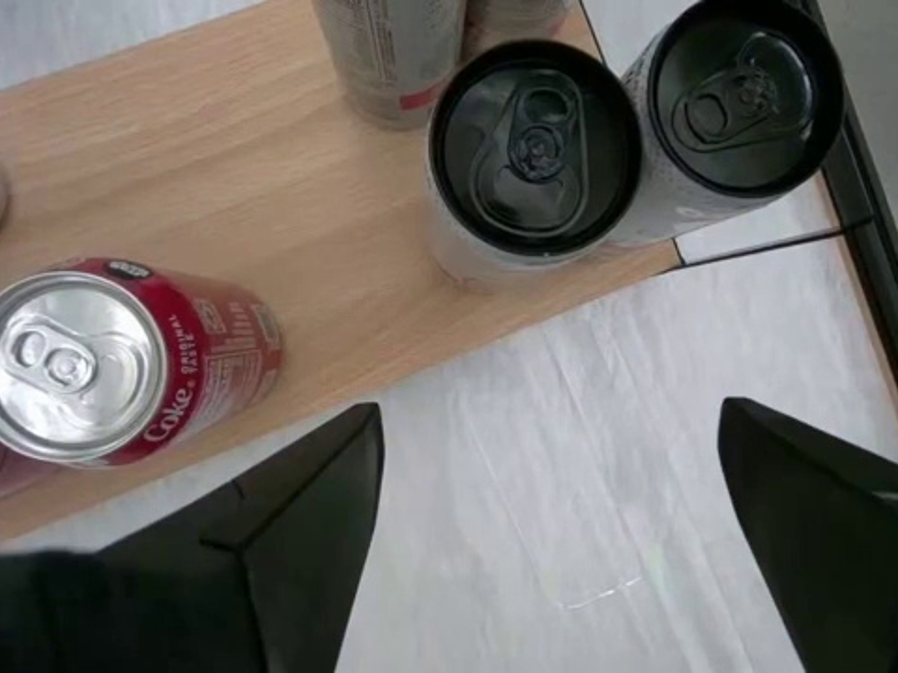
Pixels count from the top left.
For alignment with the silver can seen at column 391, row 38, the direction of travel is left.
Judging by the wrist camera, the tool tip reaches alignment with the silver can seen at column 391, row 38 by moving up.
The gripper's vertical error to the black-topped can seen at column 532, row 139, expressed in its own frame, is 5 cm up.
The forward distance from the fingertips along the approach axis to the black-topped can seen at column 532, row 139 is 6 cm.
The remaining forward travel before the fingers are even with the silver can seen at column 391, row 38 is 13 cm.
